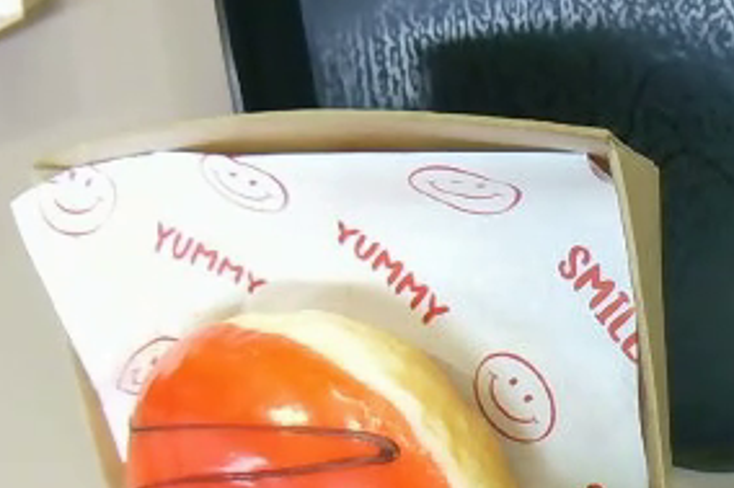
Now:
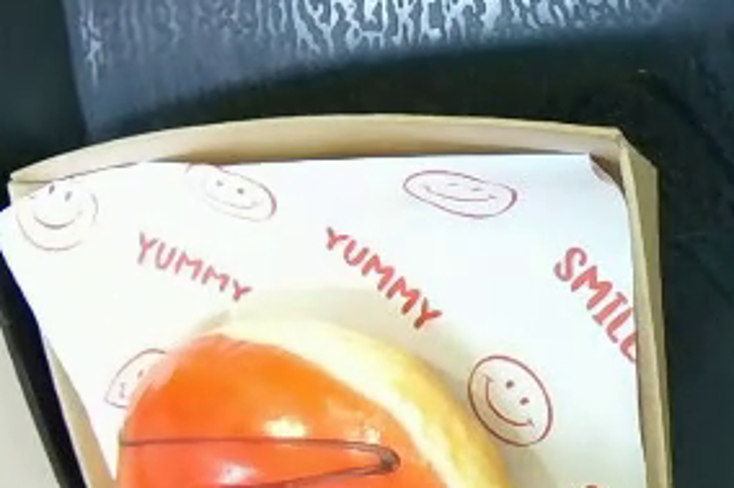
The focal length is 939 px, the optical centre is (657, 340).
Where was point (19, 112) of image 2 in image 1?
[276, 92]
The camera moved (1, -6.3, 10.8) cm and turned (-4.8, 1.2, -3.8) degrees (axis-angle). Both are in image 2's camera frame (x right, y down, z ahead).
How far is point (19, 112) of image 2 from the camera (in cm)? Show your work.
Match in image 1: (276, 92)
Lens distortion: too large to triangulate
Depth ≈ 15.8 cm
